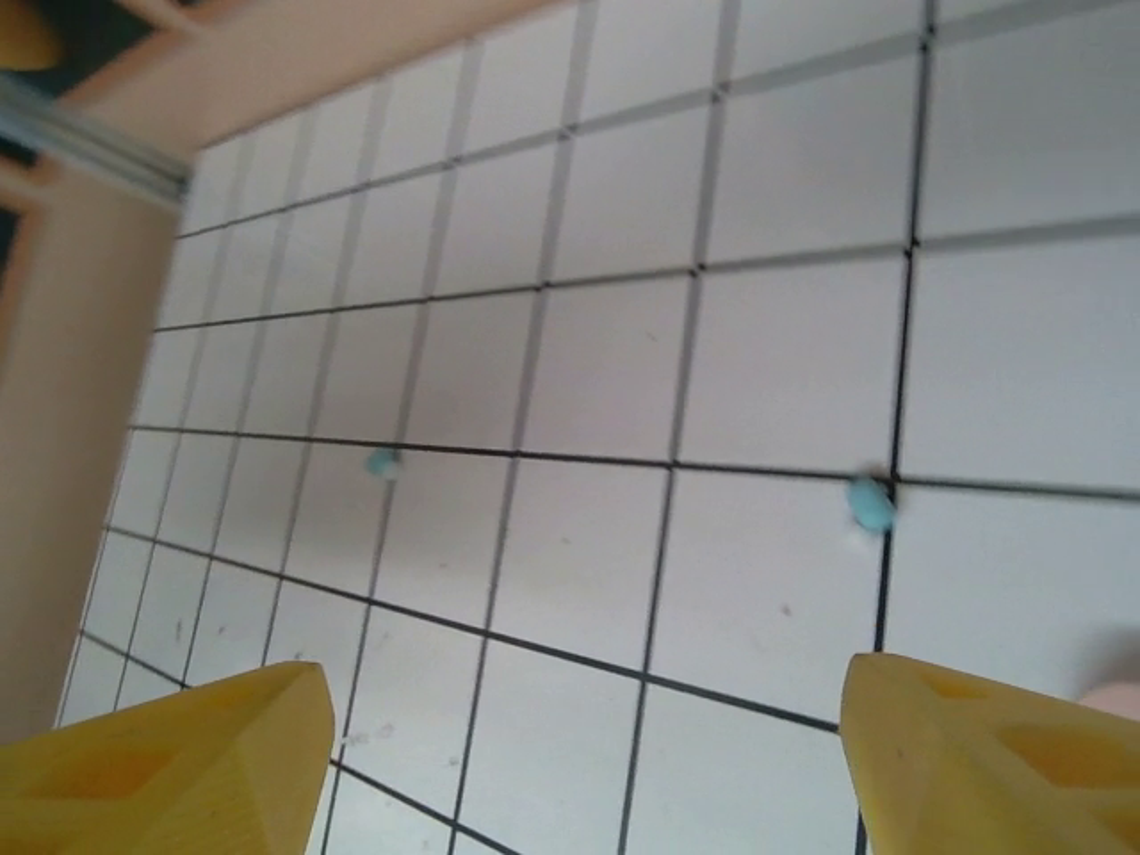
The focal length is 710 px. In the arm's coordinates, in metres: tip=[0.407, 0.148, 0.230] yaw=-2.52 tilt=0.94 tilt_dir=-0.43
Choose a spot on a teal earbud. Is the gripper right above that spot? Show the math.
Teal earbud: pixel (871, 506)
Going straight down, the gripper lands at: (910, 665)
Gap right in the picture: about -0.002 m
Gap up in the picture: about 0.058 m
Picture right, in the arm's axes = (cos(yaw), sin(yaw)) = (cos(-2.52), sin(-2.52)) = (-0.813, -0.582)
Picture up, in the arm's axes = (-sin(yaw), cos(yaw)) = (0.582, -0.813)
Move = gap right * picture right + gap up * picture up = -0.002 * (-0.813, -0.582) + 0.058 * (0.582, -0.813) = (0.035, -0.046) m
Goal = tip + move = (0.407, 0.148) + (0.035, -0.046) = (0.442, 0.102) m
Length of the move = sqrt(0.035^2 + (-0.046)^2) = 0.058 m
Lined up (within 0.02 m)? 0.058 >= 0.02, so no
